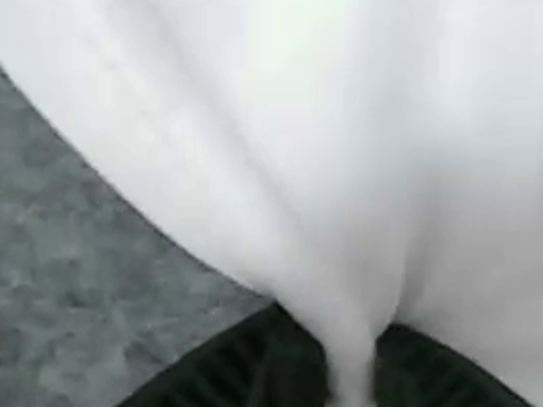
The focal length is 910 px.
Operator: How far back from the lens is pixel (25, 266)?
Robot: 114 millimeters.
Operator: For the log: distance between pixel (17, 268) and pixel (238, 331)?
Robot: 28 millimeters.
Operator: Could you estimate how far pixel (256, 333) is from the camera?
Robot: 119 millimeters.
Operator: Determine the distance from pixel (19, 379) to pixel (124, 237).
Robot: 28 millimeters.
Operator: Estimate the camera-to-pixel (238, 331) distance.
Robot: 119 millimeters.
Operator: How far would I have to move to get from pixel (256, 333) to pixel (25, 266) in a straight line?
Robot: 29 millimeters.
